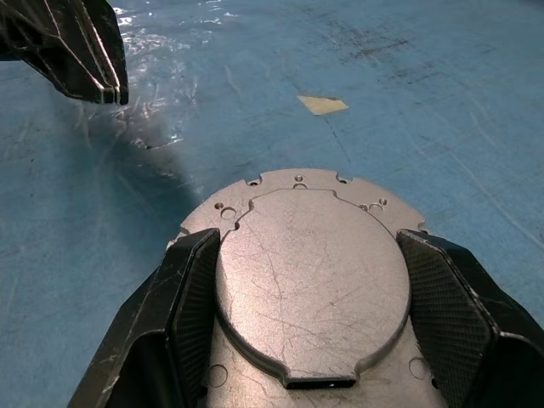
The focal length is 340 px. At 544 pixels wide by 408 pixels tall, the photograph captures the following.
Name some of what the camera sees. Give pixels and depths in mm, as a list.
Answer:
- grey lid [312,275]: 88 mm

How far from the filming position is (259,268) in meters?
0.09

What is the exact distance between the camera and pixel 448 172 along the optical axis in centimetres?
17.5

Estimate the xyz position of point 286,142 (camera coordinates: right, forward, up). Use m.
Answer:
(0.011, 0.198, 0.037)

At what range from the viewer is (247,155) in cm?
19.1

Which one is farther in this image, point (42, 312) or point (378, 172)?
point (378, 172)

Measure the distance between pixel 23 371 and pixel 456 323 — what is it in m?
0.14

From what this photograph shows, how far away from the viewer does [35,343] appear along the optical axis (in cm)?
12.4

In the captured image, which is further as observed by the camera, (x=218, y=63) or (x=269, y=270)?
(x=218, y=63)

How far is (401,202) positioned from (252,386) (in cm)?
7.5

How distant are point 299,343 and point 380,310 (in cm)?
2.2

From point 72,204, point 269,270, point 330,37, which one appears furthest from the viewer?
point 330,37

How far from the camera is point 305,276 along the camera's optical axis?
3.46 inches

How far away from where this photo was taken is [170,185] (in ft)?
0.58

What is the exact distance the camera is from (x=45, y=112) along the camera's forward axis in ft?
0.76

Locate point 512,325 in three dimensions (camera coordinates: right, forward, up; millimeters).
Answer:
(44, 60, -22)

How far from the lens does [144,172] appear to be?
0.18 meters

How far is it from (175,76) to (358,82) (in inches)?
5.37
